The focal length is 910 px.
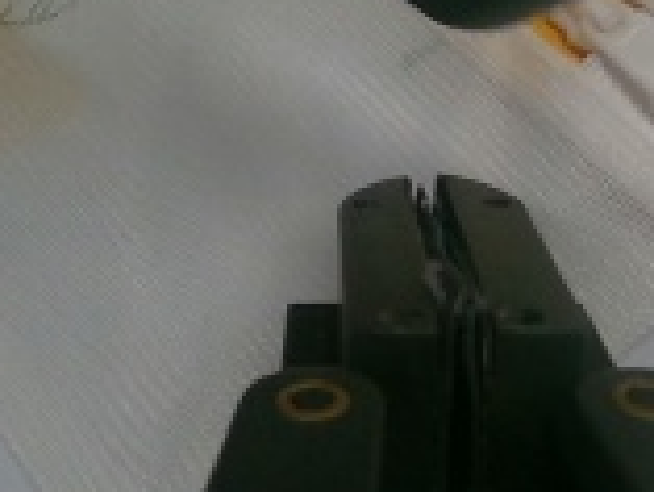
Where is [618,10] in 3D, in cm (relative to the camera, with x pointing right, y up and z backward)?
(3.8, 3.1, -11.6)

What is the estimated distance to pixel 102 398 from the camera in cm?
11.6

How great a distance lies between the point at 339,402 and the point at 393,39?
7.1 centimetres

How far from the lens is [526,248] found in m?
0.081

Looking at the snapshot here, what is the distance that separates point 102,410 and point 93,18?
58mm

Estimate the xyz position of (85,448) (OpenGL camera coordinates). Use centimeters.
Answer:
(-3.0, -2.5, -11.4)

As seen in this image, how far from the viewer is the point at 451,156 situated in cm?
11.7

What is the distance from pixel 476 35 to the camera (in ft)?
0.397

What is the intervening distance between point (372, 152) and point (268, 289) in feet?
0.075

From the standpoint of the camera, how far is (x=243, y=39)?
128mm

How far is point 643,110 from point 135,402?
0.240ft

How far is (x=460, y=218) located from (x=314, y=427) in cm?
3.2

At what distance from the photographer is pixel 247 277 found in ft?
0.384

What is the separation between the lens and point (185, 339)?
0.116m

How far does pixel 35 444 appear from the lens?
11.6cm

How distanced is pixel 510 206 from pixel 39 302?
0.212 feet

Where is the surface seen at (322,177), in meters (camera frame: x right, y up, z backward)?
(0.000, 0.009, -0.120)

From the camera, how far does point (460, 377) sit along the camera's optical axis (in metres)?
0.072
